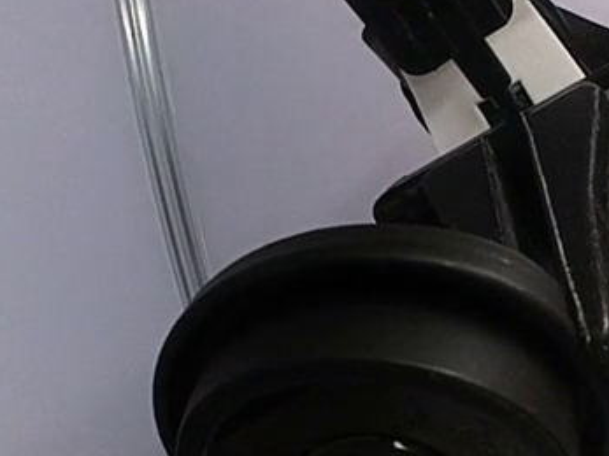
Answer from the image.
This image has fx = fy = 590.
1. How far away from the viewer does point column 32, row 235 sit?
approximately 61.3 centimeters
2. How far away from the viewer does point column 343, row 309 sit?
approximately 8.3 centimeters
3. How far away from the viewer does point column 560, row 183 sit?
approximately 10.6 centimeters
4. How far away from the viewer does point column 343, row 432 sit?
approximately 8.3 centimeters
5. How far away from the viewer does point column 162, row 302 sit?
approximately 76.3 centimeters
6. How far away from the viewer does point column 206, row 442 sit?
approximately 9.1 centimeters
